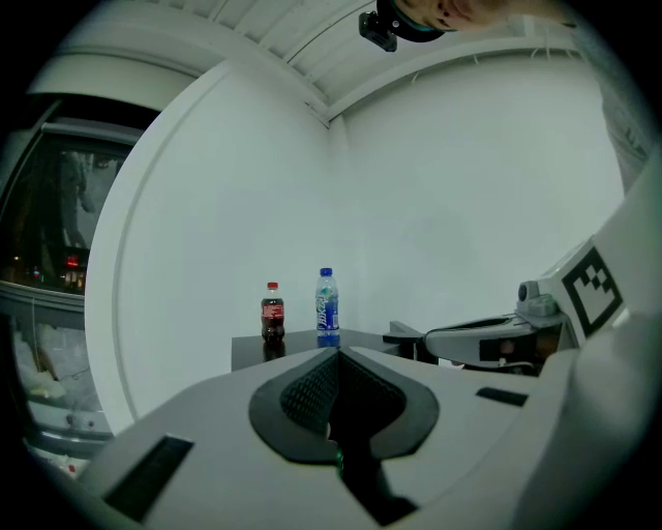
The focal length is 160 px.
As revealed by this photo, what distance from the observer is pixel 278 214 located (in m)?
0.640

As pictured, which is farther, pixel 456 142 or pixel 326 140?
pixel 326 140

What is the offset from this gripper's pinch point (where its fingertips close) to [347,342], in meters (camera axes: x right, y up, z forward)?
(0.027, -0.137, 0.263)

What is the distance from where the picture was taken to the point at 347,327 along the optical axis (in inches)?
31.27

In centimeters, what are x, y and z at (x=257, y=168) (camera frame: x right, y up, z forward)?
(-33.5, 43.7, 58.1)

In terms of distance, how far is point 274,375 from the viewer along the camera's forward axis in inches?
2.71

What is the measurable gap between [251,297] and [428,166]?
1039mm

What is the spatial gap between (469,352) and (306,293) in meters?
0.637

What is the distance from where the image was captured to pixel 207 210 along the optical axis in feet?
1.384

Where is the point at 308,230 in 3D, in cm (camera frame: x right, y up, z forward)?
(-12.1, 18.4, 76.0)

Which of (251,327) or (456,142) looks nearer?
(251,327)

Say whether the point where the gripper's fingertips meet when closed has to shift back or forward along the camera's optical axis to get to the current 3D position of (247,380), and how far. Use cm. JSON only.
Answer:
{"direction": "back", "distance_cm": 4.8}

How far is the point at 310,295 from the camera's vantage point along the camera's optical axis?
70.3 centimetres

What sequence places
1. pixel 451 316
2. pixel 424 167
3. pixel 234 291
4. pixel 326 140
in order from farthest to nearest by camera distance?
1. pixel 326 140
2. pixel 424 167
3. pixel 451 316
4. pixel 234 291

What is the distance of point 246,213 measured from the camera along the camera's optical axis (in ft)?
1.740

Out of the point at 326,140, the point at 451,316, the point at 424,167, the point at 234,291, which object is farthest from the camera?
the point at 326,140

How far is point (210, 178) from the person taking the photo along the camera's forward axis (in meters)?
0.432

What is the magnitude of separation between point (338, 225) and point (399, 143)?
25.79 inches

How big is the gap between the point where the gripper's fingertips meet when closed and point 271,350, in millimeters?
278

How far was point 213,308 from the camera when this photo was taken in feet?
1.316

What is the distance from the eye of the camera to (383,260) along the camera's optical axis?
0.770m

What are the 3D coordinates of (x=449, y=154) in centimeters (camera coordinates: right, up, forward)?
(61.9, 59.9, 60.8)

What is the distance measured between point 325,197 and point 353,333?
782mm

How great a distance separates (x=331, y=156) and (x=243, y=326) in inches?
48.04

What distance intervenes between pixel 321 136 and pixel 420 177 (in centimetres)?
84.5

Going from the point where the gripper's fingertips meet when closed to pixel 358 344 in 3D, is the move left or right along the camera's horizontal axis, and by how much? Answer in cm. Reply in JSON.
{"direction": "right", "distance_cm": 5.2}
